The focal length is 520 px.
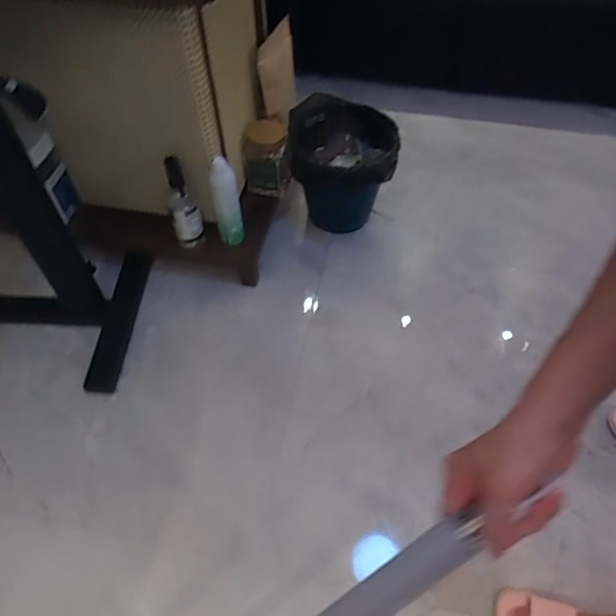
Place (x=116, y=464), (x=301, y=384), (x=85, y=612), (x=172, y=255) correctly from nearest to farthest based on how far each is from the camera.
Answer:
(x=85, y=612) → (x=116, y=464) → (x=301, y=384) → (x=172, y=255)

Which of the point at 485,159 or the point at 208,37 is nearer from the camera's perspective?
the point at 208,37

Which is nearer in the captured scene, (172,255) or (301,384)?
(301,384)

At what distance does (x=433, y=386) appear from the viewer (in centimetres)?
116.3

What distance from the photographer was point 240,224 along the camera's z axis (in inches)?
48.44

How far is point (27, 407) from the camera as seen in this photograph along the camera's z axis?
1.145 meters

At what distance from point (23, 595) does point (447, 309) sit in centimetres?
105.7

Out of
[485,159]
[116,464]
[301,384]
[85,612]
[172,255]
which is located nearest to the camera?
[85,612]

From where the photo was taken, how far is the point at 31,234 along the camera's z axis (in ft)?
3.701

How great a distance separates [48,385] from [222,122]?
29.05 inches

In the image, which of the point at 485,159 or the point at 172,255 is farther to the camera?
the point at 485,159

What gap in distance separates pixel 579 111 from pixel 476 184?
49.0 centimetres

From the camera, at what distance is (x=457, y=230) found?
1.466 m

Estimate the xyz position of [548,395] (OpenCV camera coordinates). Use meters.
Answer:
(0.169, 0.062, 0.367)

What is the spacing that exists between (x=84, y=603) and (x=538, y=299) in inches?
46.59

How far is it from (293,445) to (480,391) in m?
0.425

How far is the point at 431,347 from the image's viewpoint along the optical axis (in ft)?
4.043

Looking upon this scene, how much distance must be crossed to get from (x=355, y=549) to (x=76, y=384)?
694mm

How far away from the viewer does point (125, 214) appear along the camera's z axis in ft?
4.148

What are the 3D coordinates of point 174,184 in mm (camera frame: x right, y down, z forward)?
(-292, -269, 1138)

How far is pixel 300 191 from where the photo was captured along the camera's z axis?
1.421m

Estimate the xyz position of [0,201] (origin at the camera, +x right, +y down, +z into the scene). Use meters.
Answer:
(-0.614, -0.212, 1.042)

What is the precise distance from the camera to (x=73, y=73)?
97.5cm
